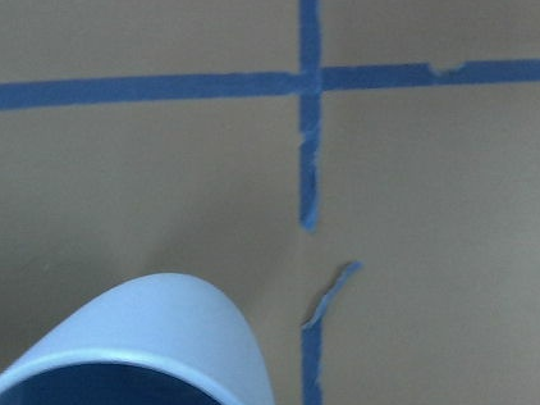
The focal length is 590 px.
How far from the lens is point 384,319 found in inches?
10.62

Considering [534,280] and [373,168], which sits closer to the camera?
[373,168]

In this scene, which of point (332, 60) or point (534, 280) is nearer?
point (332, 60)

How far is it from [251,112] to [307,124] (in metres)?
0.03

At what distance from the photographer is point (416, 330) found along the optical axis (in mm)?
273

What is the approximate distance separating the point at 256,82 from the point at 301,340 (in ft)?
0.37

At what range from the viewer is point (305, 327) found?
26.2cm

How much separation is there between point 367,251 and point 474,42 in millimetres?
102

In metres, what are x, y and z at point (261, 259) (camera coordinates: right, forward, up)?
(-0.004, 0.256, -0.025)

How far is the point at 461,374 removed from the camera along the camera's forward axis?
0.918ft

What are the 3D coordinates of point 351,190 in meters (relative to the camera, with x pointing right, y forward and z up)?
(0.035, 0.263, 0.005)

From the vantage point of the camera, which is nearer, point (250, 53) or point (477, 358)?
point (250, 53)

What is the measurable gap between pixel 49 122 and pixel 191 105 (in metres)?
0.06

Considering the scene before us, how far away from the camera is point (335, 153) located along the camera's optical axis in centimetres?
26.0

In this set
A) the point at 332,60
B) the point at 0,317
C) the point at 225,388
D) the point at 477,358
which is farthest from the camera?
the point at 477,358

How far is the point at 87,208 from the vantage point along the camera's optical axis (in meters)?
0.24

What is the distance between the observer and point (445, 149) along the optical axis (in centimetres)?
27.1

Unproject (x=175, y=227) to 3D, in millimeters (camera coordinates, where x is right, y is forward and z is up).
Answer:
(-40, 246, -10)

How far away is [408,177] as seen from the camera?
26.8 centimetres

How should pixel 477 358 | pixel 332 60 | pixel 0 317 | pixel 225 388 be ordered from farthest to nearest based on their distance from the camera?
pixel 477 358 > pixel 332 60 > pixel 0 317 > pixel 225 388

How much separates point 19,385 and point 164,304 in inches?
1.93

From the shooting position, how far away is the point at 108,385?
212mm

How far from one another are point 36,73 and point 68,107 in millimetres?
17
